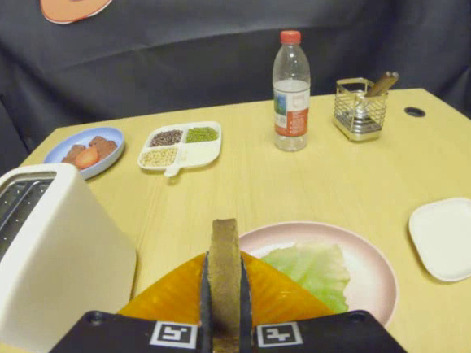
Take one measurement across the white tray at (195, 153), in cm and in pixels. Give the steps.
Real span: about 16.7 cm
Edge pixels: (138, 155), (221, 144)
Span in pixels = sqrt((221 - 138)^2 + (155 - 144)^2) = 84 px
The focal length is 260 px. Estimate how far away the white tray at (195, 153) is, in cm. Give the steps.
Depth = focal length * real span / span in pixels = 260 * 16.7 / 84 = 51.7 cm
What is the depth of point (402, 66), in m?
0.754
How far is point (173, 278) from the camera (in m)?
0.106
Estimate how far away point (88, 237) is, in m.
0.191
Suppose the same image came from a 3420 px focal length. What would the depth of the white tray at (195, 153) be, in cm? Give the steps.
Depth = focal length * real span / span in pixels = 3420 * 16.7 / 84 = 679.9 cm
